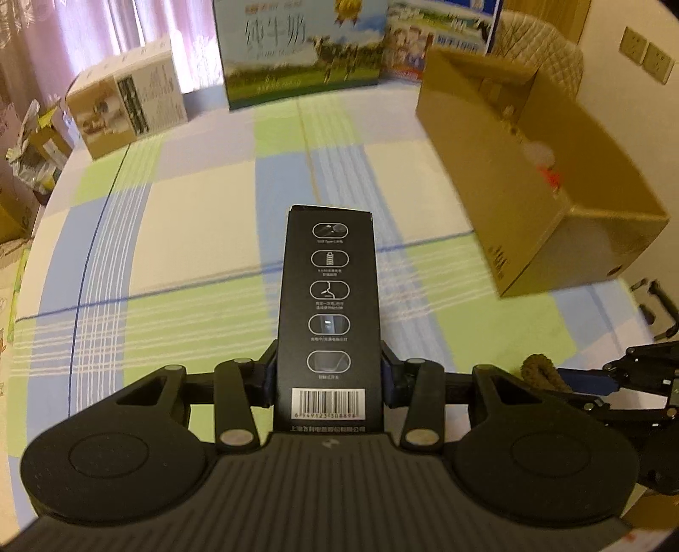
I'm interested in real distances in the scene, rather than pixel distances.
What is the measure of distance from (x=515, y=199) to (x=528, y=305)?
11.5 centimetres

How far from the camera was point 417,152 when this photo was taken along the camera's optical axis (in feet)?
1.343

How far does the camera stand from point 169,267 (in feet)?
0.983

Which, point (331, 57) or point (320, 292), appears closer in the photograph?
point (320, 292)

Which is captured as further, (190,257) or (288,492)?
(190,257)

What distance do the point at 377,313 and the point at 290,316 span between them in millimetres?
36

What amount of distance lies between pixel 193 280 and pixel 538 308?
13.97 inches

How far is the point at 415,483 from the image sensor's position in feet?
0.157

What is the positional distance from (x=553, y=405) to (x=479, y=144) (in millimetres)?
297

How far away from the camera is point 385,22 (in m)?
0.404

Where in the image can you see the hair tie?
(541, 376)

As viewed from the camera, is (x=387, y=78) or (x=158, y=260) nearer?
(x=158, y=260)

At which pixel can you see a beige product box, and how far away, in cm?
(127, 106), 36.3 cm

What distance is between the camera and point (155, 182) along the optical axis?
1.204 feet

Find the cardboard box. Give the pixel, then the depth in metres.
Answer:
[530,178], 0.215 metres

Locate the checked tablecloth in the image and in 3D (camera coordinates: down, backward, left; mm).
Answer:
[191,221], at (-55, -333, 158)

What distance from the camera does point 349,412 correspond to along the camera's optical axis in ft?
0.360

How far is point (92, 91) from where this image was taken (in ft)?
1.016

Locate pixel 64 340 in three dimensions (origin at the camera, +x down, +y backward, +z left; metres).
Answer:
(0.075, -0.245, 0.286)

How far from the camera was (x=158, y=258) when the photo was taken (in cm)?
30.5

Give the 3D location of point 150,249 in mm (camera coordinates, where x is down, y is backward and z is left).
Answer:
(-23, -311, 200)

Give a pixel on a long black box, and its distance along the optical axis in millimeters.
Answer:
(329,297), 132 millimeters
